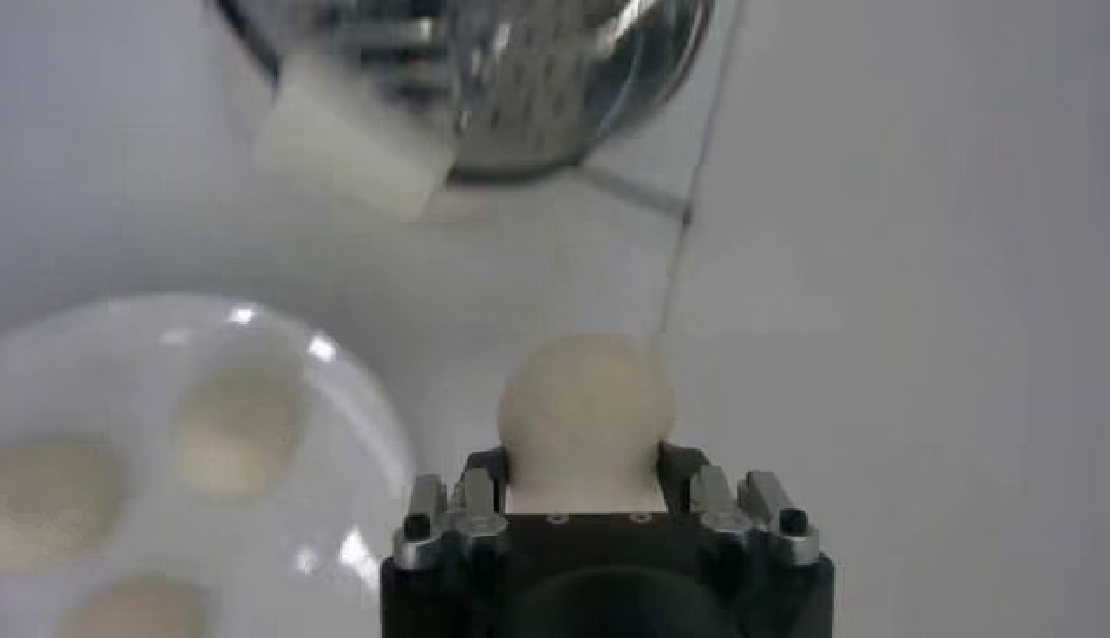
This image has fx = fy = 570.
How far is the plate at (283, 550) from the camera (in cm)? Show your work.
Real span: about 20.5 cm
Edge pixels: (207, 297), (207, 590)
Span in the image = 590 - 297 = 293 px
Depth = focal length * real span / span in the image = 570 * 20.5 / 293 = 39.9 cm
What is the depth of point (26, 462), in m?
0.351
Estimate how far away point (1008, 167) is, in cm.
86.3
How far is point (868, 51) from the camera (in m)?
0.769
